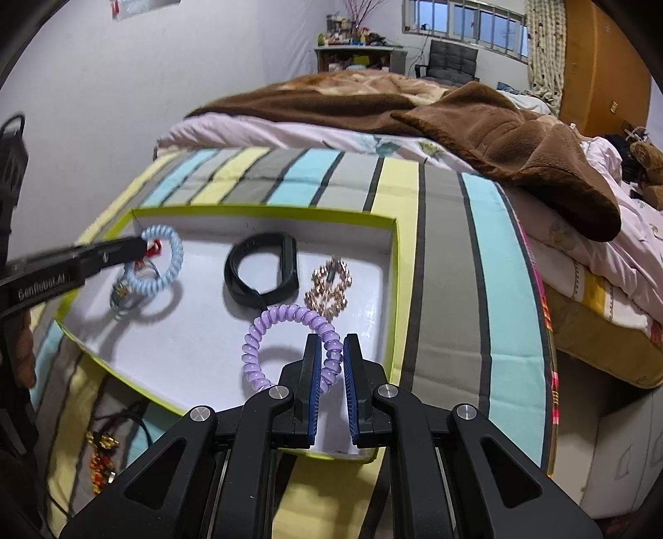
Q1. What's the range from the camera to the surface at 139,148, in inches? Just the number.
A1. 35.1

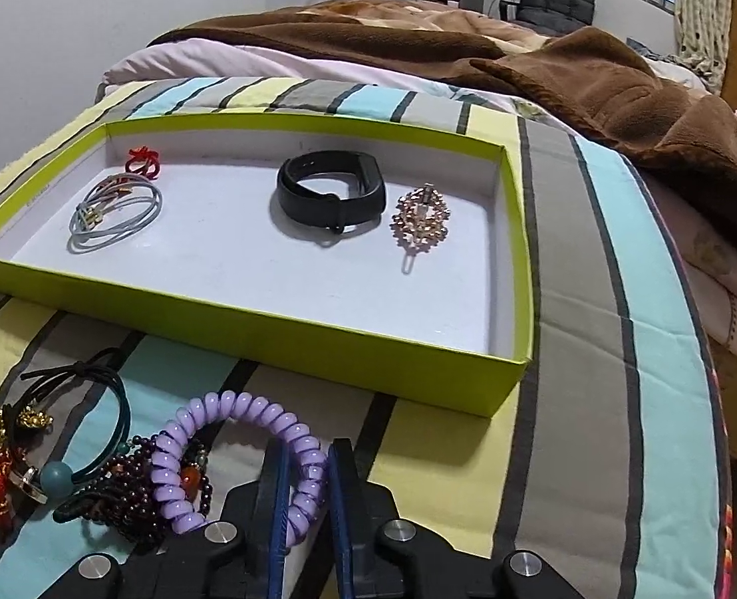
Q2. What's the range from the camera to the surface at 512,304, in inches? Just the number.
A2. 5.8

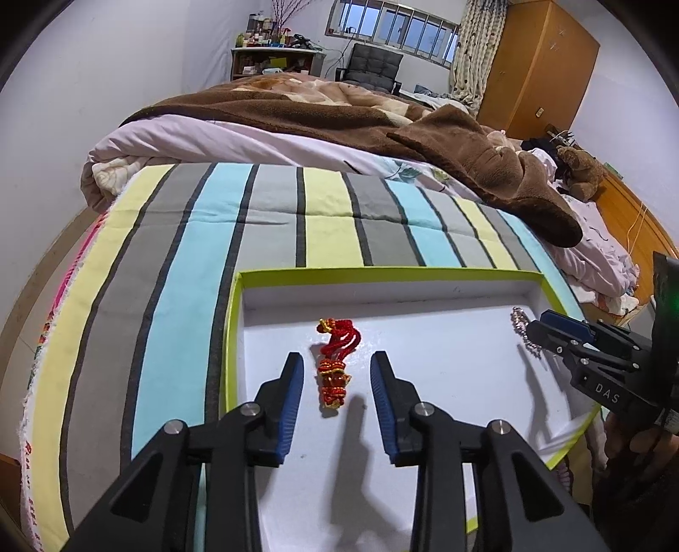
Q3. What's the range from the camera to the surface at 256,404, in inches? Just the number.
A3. 3.0

